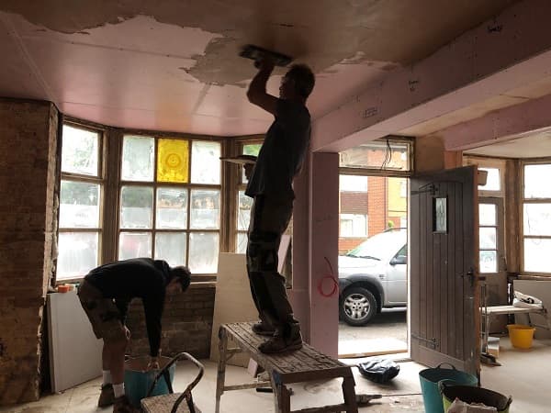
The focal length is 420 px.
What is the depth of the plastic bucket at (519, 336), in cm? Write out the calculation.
Endpoints: (507, 329), (535, 329)
True size ≈ 33.0 cm
Apparent size = 535 - 507 = 28 px
Distance from the camera = focal length × true size / apparent size = 420 × 33.0 / 28 = 495.0 cm
